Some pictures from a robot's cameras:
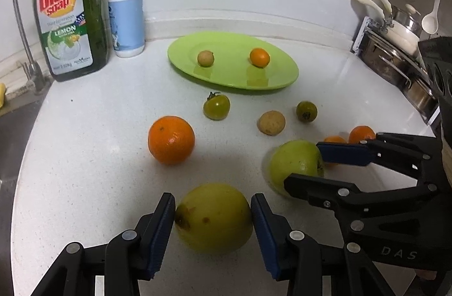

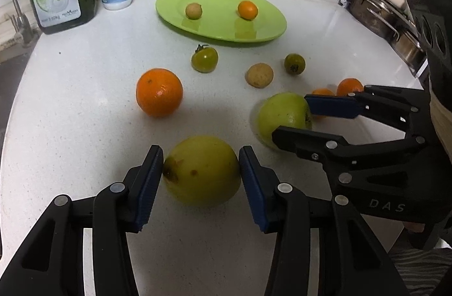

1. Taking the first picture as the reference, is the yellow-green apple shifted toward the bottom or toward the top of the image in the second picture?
Toward the top
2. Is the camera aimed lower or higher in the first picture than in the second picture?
Higher
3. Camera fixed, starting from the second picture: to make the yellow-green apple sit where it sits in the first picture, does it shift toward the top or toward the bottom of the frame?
Toward the bottom
